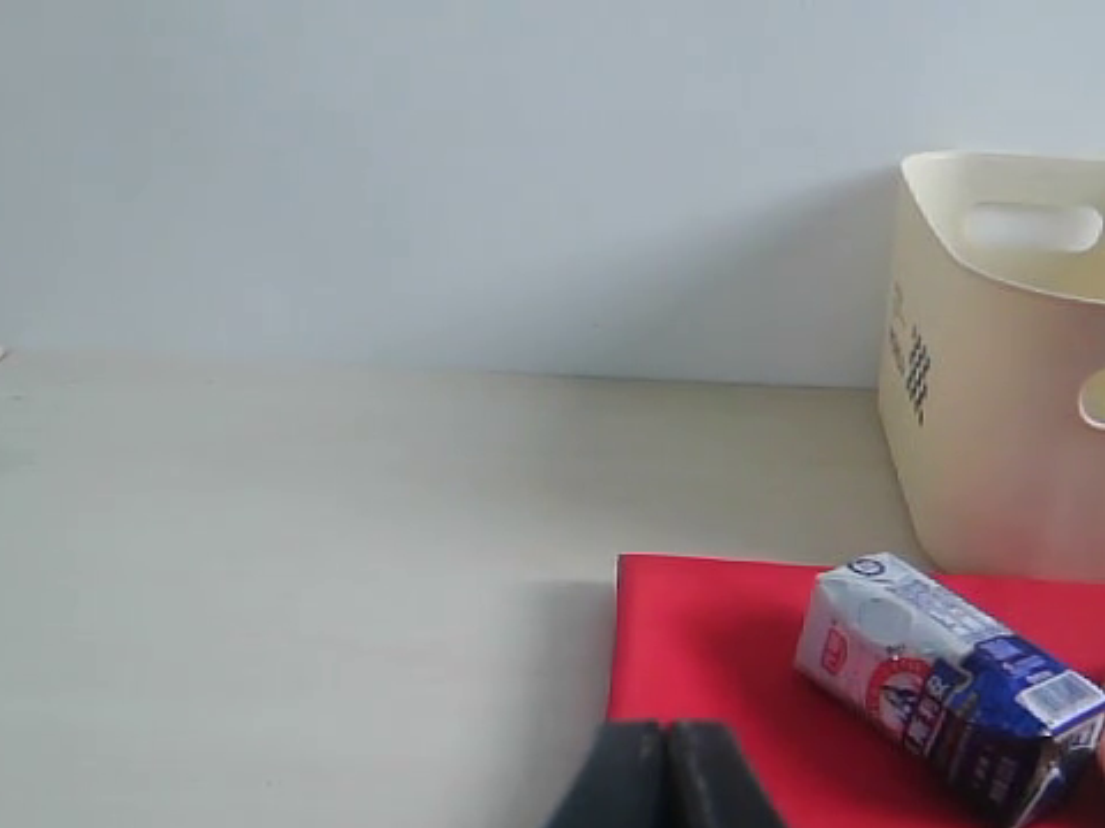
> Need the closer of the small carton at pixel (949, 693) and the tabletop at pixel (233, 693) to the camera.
The small carton
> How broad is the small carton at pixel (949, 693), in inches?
2.1 in
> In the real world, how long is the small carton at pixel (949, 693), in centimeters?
10.6 cm
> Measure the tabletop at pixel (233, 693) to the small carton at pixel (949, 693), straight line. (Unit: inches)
10.5 in
